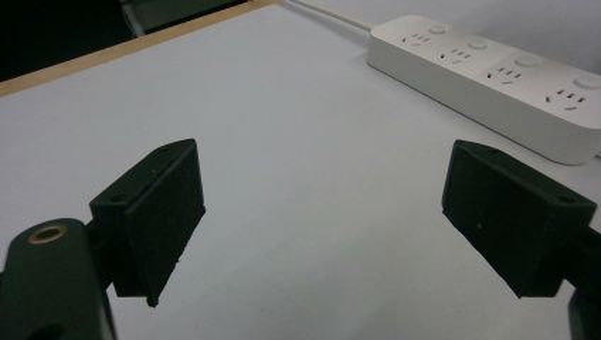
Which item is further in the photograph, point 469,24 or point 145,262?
point 469,24

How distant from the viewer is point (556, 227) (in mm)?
66

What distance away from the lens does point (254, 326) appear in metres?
0.15

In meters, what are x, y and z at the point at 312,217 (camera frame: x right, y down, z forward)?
(0.008, 0.030, 0.197)

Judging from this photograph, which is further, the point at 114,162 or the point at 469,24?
the point at 469,24

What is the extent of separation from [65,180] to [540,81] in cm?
37.0

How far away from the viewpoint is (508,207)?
0.08 metres

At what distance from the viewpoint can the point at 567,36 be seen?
1.068 feet

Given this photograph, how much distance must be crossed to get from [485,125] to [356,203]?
128 millimetres

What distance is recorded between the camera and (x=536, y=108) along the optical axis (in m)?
0.20

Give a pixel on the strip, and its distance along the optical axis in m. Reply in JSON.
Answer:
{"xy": [498, 78], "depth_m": 0.229}

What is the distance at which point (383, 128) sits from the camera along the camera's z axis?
0.822ft

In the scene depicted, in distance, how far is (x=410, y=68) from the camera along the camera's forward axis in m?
0.28

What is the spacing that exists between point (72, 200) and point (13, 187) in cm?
6.2

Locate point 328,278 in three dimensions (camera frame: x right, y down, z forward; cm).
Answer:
(1.5, 5.9, 16.8)

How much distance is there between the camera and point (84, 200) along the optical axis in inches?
8.89

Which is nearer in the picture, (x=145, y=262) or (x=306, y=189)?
(x=145, y=262)

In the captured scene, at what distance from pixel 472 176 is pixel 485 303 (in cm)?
9.9
